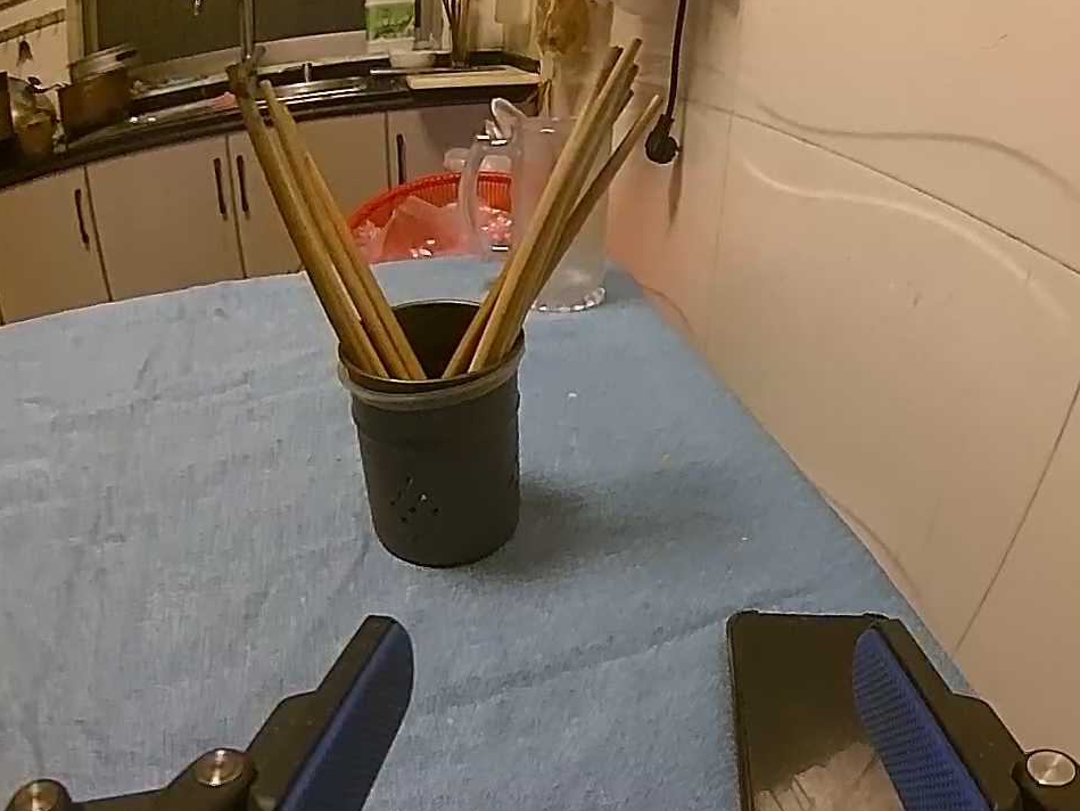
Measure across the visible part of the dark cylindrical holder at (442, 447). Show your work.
Actual size ≈ 12.3 cm
Opposite edges: (426, 565), (433, 301)
Apparent size = √((433 - 426)² + (565 - 301)²) = 264 px
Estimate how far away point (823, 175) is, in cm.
50.4
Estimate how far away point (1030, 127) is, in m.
0.306
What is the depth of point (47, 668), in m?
0.222
